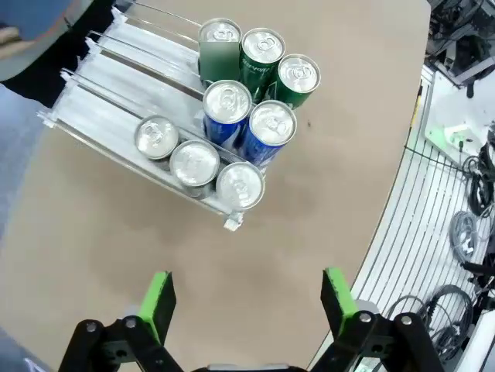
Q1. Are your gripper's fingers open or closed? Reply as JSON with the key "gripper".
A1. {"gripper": "open"}

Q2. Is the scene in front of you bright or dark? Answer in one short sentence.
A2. The scene is brightly lit.

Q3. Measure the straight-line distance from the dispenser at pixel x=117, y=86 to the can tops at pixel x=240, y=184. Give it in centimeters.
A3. 28.7 cm

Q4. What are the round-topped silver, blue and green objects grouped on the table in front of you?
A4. Drink cans

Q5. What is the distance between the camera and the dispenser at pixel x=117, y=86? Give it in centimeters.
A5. 40.6 cm

